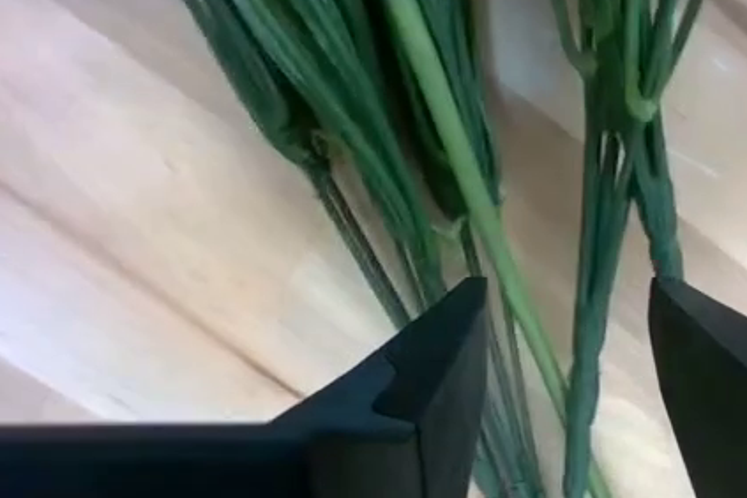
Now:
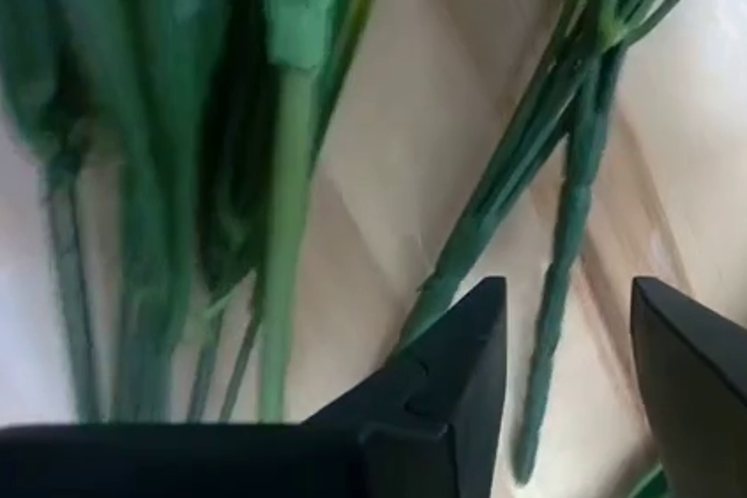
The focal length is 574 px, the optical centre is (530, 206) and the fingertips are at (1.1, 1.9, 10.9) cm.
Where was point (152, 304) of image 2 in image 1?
[415, 236]
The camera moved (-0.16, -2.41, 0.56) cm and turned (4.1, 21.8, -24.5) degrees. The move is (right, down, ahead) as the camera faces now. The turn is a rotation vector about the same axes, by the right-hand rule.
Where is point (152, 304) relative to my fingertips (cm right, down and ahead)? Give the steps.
In image 1: (415, 236)
Lens distortion: small
Corrected for the turn = (415, 236) rotated by (-4.1, -21.8, 24.5) degrees = (150, 174)
Disparity in y = 174 − 304 = -130 px
Pixels from centre = 174 − 206 = -32 px
Depth = (focal length × move down − pixels from centre × move ahead) ÷ disparity = (574 × (-2.41) − (-32) × 0.56) ÷ (-130) = (-1383.34 − (-17.92)) ÷ (-130) = -1365.42 ÷ (-130) = 10.5 cm
Right of the camera = (x − centre x) × depth ÷ focal length = (152 − 530) × 10.5 ÷ 574 = -6.9 cm
Down from the camera = (y − centre y) × depth ÷ focal length = (304 − 206) × 10.5 ÷ 574 = 1.8 cm
From the fingertips = (right, down, depth) − fingertips = (-6.9, 1.8, 10.5) − (1.1, 1.9, 10.9) = (-8.0, -0.1, -0.4) cm
Between the fingers? no
